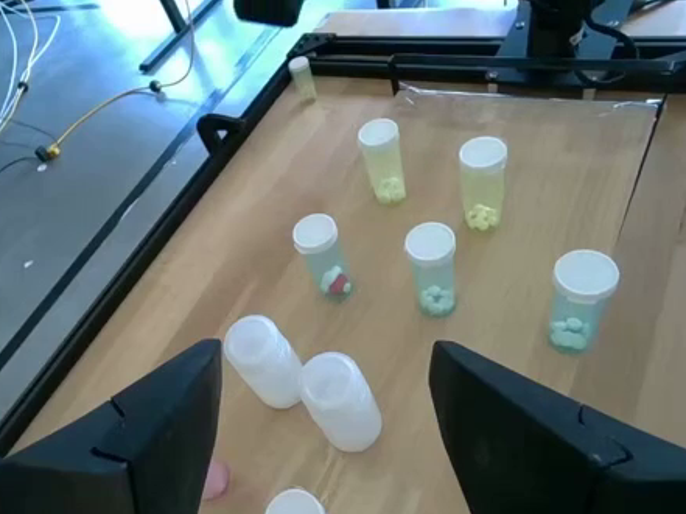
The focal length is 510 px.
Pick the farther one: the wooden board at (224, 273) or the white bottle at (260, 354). wooden board
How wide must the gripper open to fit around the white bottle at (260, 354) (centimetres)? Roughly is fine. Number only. 3
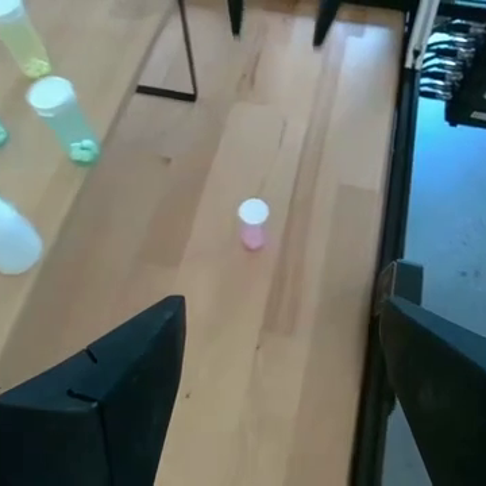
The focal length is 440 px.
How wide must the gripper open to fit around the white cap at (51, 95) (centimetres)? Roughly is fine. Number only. 3
